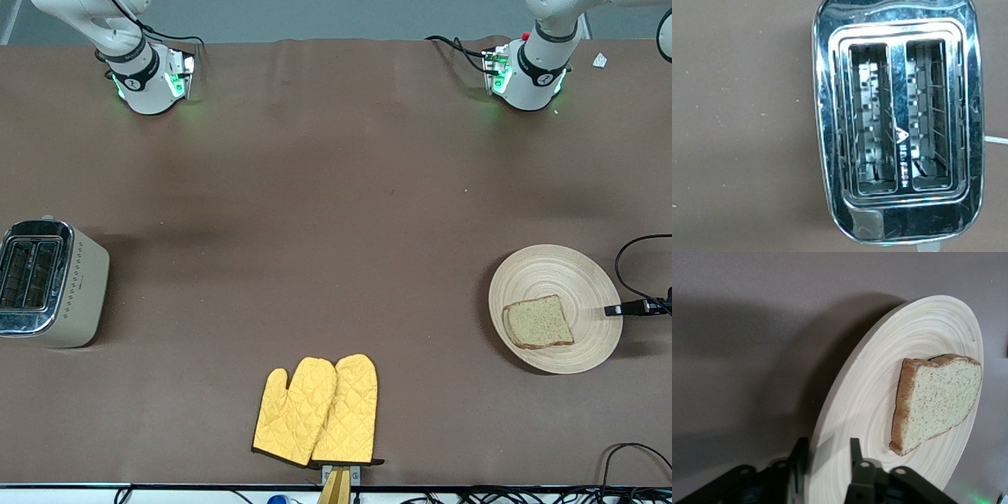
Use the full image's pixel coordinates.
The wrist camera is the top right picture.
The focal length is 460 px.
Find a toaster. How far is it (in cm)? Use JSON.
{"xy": [900, 108], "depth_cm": 42.0}
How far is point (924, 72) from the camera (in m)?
0.469
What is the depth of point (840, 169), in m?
0.431
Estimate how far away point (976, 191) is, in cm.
43.9
